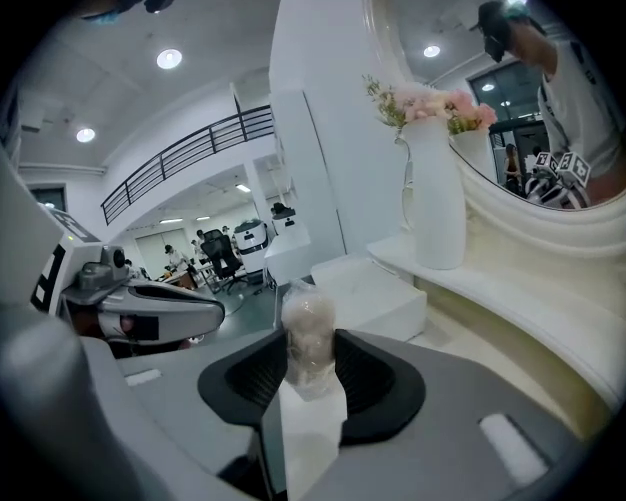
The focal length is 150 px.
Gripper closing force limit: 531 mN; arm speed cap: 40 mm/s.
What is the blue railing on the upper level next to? The railing is black, not blue.
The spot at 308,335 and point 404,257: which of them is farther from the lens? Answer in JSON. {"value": "point 404,257"}
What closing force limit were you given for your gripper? 531 mN
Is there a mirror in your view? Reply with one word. Yes
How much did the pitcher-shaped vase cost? I can't tell the vase's price from this photo.
